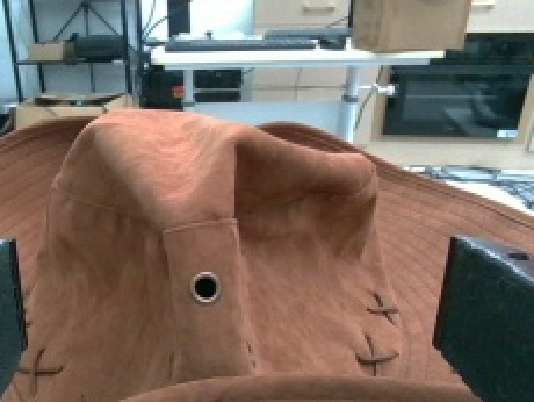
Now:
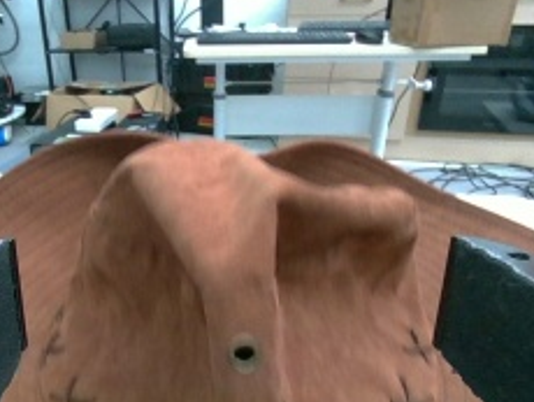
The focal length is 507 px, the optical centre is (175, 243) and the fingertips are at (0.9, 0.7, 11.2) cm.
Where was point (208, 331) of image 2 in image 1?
[170, 272]
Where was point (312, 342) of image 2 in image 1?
[276, 296]
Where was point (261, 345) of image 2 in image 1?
[222, 280]
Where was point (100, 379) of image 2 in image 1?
[68, 348]
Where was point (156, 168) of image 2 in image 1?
[118, 126]
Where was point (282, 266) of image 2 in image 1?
[243, 214]
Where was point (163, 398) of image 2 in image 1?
[130, 357]
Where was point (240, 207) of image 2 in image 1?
[200, 156]
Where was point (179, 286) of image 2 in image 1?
[144, 245]
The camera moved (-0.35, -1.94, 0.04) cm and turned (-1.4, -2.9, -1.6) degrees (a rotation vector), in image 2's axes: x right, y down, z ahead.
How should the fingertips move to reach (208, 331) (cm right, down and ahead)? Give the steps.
Same point in image 1: (170, 272)
Lens distortion: small
With the camera's turn undone = (170, 272) rotated by (1.4, 2.9, 1.6) degrees = (195, 260)
Shift in y = 260 - 331 = -71 px
Pixels from centre = 260 - 243 = 17 px
Depth = (focal length * move down - pixels from centre * move ahead) / shift = (507 * (-1.94) - 17 * 0.04) / (-71) = (-983.58 - 0.68) / (-71) = -984.26 / (-71) = 13.9 cm
Right of the camera = (x - centre x) * depth / focal length = (208 - 175) * 13.9 / 507 = 0.9 cm
Down from the camera = (y - centre y) * depth / focal length = (331 - 243) * 13.9 / 507 = 2.4 cm
Offset = (right, down, depth) - fingertips = (0.9, 2.4, 13.9) - (0.9, 0.7, 11.2) = (0.0, 1.7, 2.7) cm
Between the fingers? no
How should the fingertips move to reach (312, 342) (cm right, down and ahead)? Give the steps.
Same point in image 1: (276, 296)
Lens distortion: small
With the camera's turn undone = (276, 296) rotated by (1.4, 2.9, 1.6) degrees = (301, 287)
Shift in y = 287 - 342 = -55 px
Pixels from centre = 287 - 243 = 44 px
Depth = (focal length * move down - pixels from centre * move ahead) / shift = (507 * (-1.94) - 44 * 0.04) / (-55) = (-983.58 - 1.76) / (-55) = -985.34 / (-55) = 17.9 cm
Right of the camera = (x - centre x) * depth / focal length = (312 - 175) * 17.9 / 507 = 4.8 cm
Down from the camera = (y - centre y) * depth / focal length = (342 - 243) * 17.9 / 507 = 3.5 cm
Offset = (right, down, depth) - fingertips = (4.8, 3.5, 17.9) - (0.9, 0.7, 11.2) = (3.9, 2.8, 6.7) cm
Between the fingers? no
